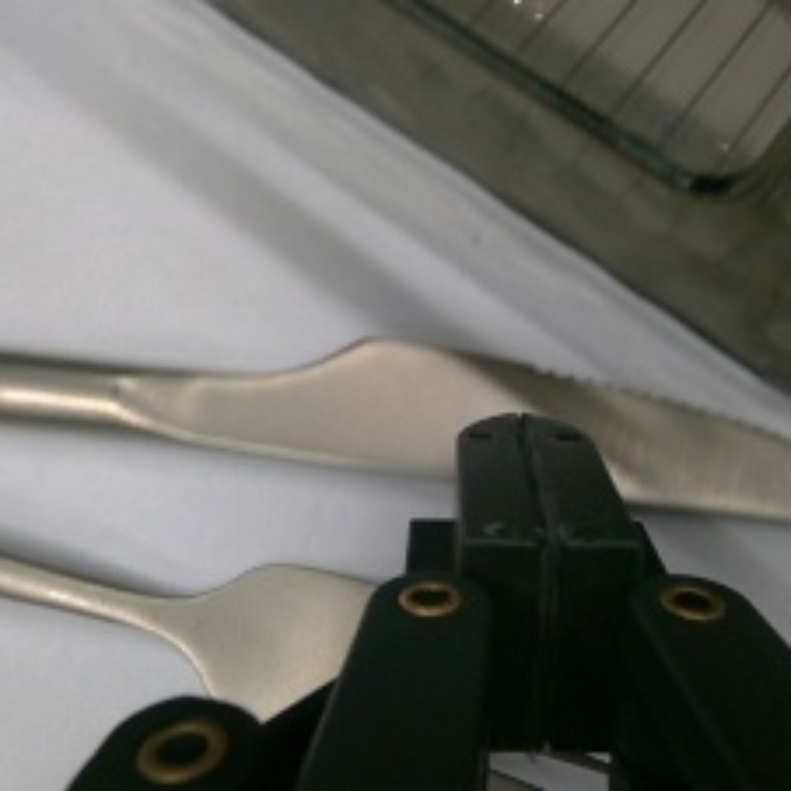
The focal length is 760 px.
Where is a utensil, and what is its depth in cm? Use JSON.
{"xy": [372, 411], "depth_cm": 11.8}
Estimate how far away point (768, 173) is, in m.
0.088
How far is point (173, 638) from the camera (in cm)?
10.8
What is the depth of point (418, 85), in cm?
11.8
